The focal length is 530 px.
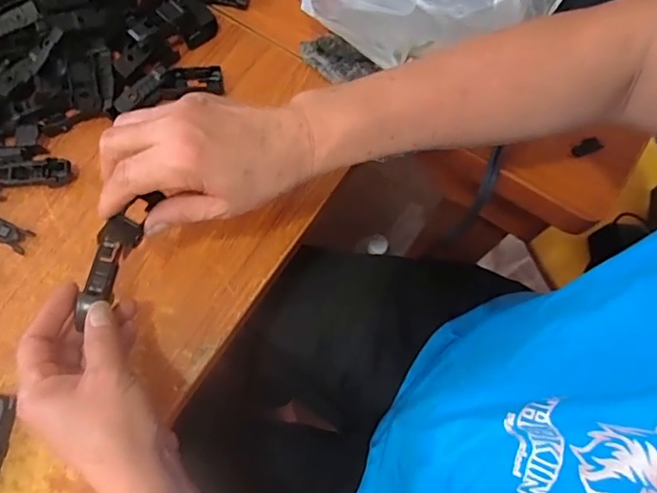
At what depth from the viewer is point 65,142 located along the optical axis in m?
0.438

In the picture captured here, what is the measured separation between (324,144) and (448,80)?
8.7cm

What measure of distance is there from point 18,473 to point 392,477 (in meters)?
0.272

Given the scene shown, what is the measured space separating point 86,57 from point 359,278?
335 mm

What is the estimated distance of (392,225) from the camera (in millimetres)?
1003

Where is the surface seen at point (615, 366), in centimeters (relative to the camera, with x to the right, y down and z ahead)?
(13.4, 5.7, 25.9)

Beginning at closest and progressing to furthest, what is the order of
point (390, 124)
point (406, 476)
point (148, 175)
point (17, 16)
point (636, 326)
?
point (636, 326)
point (148, 175)
point (390, 124)
point (406, 476)
point (17, 16)

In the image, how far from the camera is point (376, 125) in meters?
0.338

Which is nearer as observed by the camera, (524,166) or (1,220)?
(1,220)

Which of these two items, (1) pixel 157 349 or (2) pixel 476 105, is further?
(1) pixel 157 349

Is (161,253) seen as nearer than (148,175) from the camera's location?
No

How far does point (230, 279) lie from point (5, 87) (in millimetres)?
252

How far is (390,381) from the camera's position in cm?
53.8

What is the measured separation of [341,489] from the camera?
1.545 ft

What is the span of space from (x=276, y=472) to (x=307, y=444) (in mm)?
46

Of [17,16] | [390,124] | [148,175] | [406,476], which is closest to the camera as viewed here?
[148,175]

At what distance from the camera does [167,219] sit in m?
0.343

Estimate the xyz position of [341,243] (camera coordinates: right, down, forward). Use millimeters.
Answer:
(20, -4, 991)

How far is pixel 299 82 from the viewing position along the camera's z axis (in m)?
0.482

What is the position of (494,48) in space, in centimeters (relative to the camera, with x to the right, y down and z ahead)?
(10.4, -12.4, 35.1)

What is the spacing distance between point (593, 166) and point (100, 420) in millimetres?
435

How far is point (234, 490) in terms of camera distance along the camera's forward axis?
0.475 metres

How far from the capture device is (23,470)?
355 millimetres
